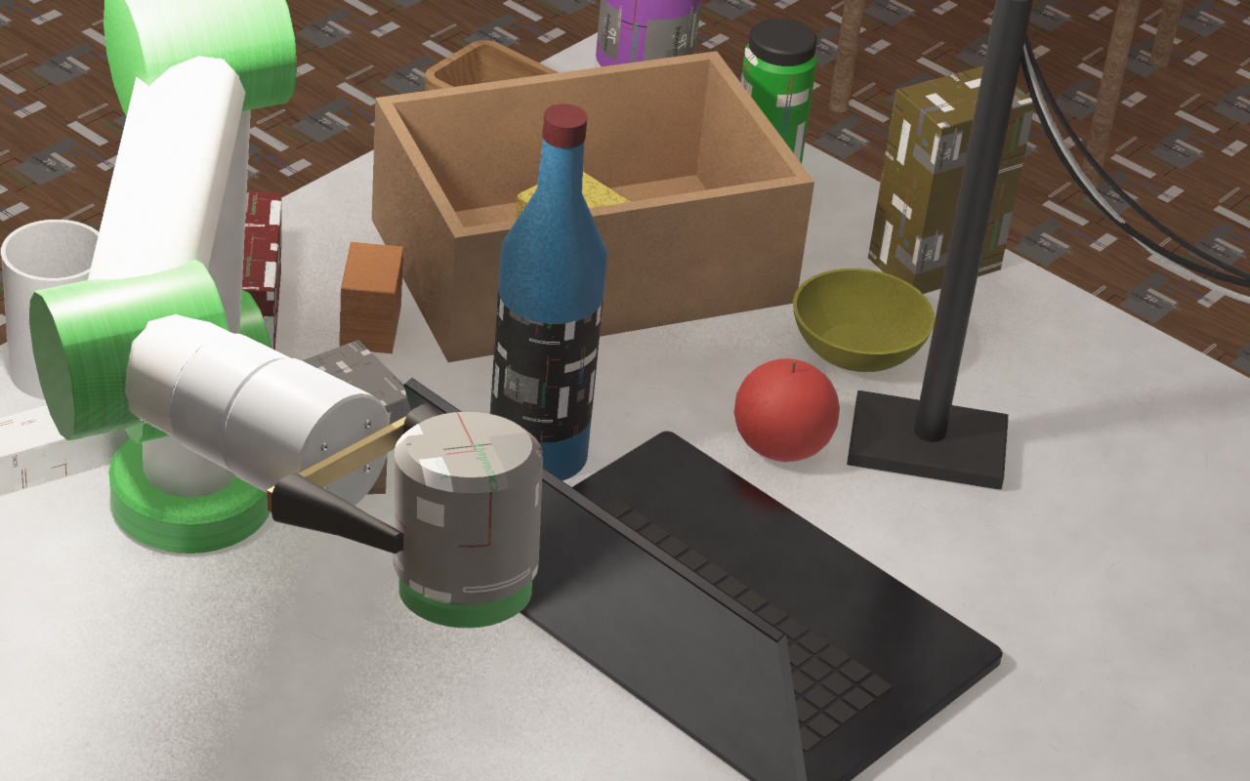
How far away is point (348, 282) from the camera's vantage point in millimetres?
2147

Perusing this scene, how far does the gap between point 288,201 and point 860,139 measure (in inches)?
69.83

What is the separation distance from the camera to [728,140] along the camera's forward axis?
2.325m

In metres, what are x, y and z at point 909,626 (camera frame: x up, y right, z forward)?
(-0.166, 0.201, 1.965)

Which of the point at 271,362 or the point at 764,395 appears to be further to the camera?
the point at 764,395

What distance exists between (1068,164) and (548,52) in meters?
2.192

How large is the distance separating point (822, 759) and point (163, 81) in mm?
620

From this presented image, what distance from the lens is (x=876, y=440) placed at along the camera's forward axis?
2121mm

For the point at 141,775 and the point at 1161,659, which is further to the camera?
the point at 1161,659

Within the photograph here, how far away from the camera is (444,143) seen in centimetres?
228.4

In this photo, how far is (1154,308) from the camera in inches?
146.24

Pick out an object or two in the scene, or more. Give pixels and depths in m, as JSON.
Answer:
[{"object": "bowl", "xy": [862, 318], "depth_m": 2.254}, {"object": "laptop", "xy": [718, 647], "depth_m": 1.739}]

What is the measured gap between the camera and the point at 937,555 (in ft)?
6.709

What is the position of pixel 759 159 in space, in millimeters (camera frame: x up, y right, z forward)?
(188, 109, 2270)

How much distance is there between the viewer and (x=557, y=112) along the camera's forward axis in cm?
191.6

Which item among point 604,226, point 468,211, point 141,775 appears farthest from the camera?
point 468,211

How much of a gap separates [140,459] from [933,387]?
59.0 cm

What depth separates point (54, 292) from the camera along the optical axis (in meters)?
1.607
